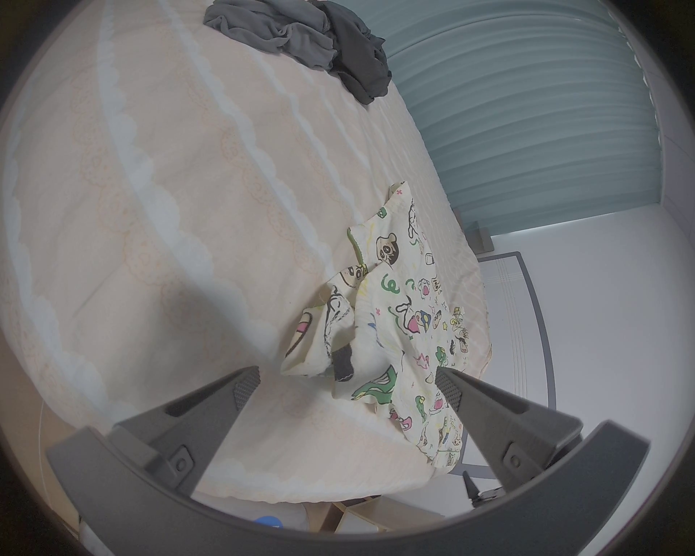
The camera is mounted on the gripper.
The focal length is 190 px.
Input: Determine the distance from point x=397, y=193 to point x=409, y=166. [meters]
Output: Looks like 0.289 m.
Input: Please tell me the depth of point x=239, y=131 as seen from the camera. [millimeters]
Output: The depth is 99 mm.
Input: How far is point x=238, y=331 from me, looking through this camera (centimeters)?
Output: The depth is 8.8 cm.
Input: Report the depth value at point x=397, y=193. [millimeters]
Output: I'd estimate 245 mm.
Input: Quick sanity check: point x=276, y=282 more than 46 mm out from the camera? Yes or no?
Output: Yes
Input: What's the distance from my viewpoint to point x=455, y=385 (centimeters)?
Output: The depth is 7.2 cm.
